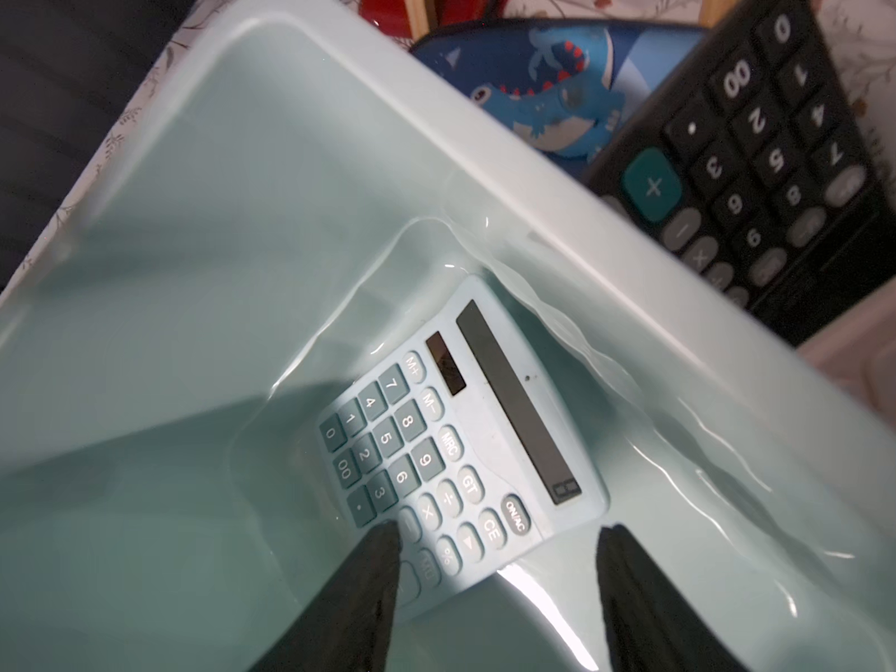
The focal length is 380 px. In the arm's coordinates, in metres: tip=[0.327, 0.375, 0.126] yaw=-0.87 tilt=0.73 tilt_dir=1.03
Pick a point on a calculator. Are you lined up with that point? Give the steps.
Calculator: at (464, 443)
Spot straight below the gripper: (552, 490)
Offset right in the picture: about -0.045 m
Offset up in the picture: about 0.017 m
Picture right, in the arm's axes = (cos(yaw), sin(yaw)) = (cos(-0.87), sin(-0.87)) = (0.645, -0.764)
Picture up, in the arm's axes = (-sin(yaw), cos(yaw)) = (0.764, 0.645)
Move = offset right * picture right + offset up * picture up = -0.045 * (0.645, -0.764) + 0.017 * (0.764, 0.645) = (-0.016, 0.045) m
Goal = tip + move = (0.327, 0.375) + (-0.016, 0.045) = (0.311, 0.420) m
Length of the move = sqrt((-0.016)^2 + 0.045^2) = 0.048 m
Lined up (within 0.02 m)? 0.048 >= 0.02, so no
